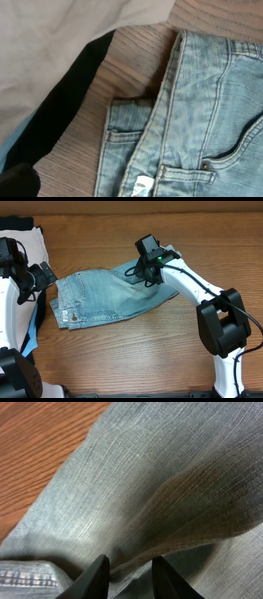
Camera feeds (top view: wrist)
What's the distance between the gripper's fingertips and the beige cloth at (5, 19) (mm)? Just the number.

149

